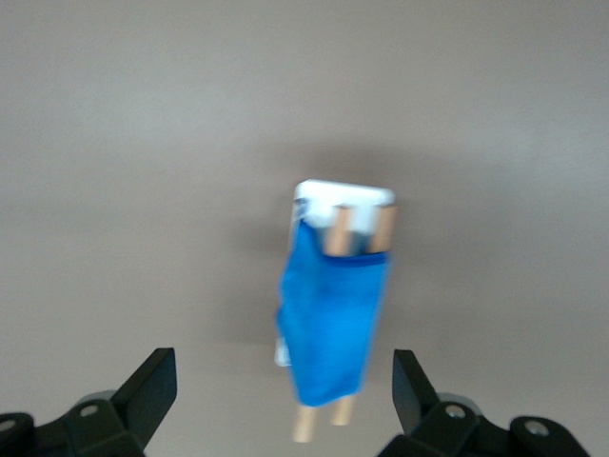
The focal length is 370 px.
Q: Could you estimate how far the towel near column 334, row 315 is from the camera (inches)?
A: The camera is 13.4 inches from the towel near column 334, row 315.
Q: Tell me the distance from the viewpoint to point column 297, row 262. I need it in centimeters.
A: 37.5 centimeters, roughly.
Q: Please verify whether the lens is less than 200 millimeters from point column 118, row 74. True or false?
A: False.
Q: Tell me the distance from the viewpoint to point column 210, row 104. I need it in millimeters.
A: Approximately 412 millimeters.
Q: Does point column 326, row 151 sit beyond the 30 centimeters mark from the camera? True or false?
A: True.
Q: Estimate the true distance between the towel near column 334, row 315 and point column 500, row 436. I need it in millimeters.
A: ~244 millimeters
